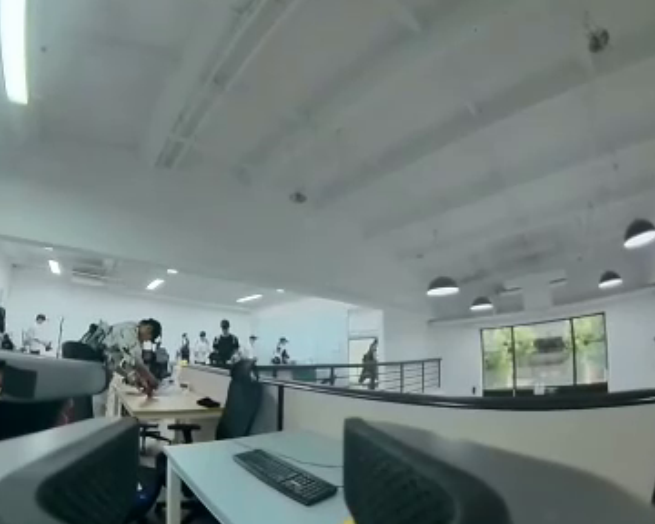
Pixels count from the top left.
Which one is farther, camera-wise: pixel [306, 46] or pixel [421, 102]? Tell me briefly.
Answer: Farther: pixel [421, 102]
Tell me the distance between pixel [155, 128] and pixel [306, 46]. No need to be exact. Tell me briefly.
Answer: Best guess: 6 ft.
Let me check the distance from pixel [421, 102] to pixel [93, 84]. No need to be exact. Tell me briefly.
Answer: Around 11 ft.
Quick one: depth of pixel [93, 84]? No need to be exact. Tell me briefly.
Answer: Estimated at 6 ft.
